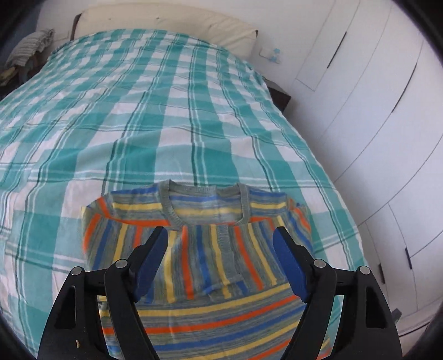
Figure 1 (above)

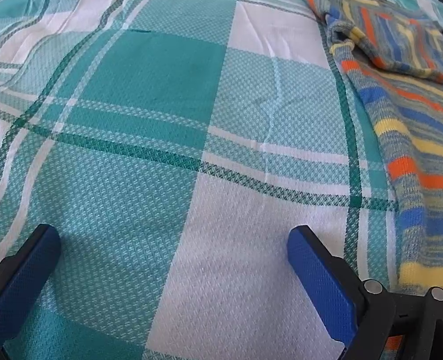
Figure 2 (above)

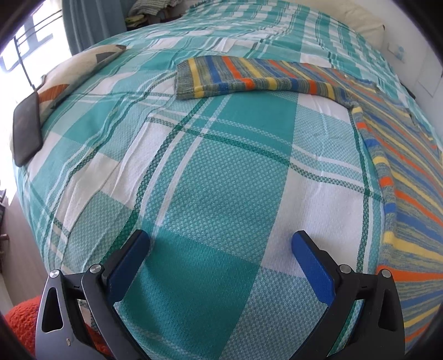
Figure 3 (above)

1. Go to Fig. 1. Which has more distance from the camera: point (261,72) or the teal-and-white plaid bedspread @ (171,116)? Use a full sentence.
Between point (261,72) and the teal-and-white plaid bedspread @ (171,116), the one that lies farther from the camera is point (261,72).
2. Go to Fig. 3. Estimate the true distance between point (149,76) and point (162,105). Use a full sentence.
In the real scene, point (149,76) and point (162,105) are separated by 0.104m, point to point.
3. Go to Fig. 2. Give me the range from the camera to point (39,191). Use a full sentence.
Along the camera's viewing axis, point (39,191) is 0.095m out.
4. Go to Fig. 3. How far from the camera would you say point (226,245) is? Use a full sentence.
Along the camera's viewing axis, point (226,245) is 0.096m out.
